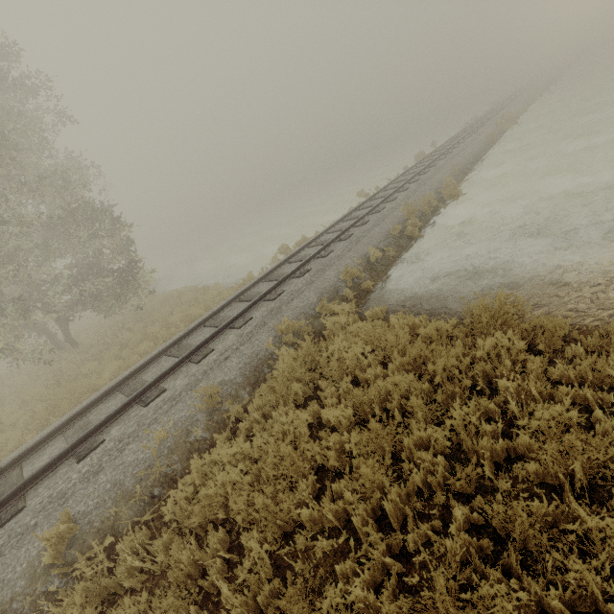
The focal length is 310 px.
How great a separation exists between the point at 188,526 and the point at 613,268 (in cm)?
804

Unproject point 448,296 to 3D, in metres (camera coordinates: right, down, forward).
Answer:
(3.13, -0.22, 6.80)

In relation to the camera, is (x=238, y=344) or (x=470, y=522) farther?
(x=238, y=344)

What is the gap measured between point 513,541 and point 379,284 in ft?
21.7

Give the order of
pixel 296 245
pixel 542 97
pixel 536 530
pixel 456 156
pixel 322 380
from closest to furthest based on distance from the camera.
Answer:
pixel 536 530
pixel 322 380
pixel 296 245
pixel 456 156
pixel 542 97

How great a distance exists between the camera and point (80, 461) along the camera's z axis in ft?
18.8

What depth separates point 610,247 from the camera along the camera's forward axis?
6.08 meters

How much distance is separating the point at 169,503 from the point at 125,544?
746 mm

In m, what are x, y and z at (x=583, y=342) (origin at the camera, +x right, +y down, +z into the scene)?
(3.80, 0.49, 4.22)

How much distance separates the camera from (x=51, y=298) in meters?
13.4

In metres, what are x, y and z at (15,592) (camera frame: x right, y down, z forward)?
(-3.83, 3.75, 4.04)

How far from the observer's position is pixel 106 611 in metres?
3.83

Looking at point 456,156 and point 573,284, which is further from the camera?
point 456,156

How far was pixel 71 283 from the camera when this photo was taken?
14.2 metres

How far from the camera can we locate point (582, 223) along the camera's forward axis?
7.40m

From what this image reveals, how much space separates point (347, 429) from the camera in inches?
176

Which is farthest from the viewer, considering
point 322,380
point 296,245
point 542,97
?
point 542,97

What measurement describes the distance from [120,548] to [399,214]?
40.9ft

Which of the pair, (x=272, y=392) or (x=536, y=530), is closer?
(x=536, y=530)

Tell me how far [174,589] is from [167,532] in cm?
78

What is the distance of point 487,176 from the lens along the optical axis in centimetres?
1558

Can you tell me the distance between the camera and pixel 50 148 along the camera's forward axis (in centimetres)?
1359
